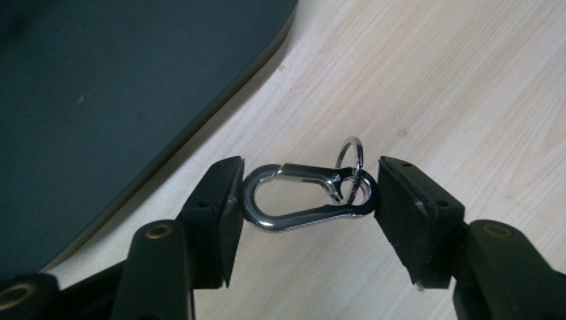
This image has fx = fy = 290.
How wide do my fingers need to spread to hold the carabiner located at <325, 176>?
18 mm
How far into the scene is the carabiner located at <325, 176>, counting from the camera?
96 mm
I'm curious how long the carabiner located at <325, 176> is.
46 mm
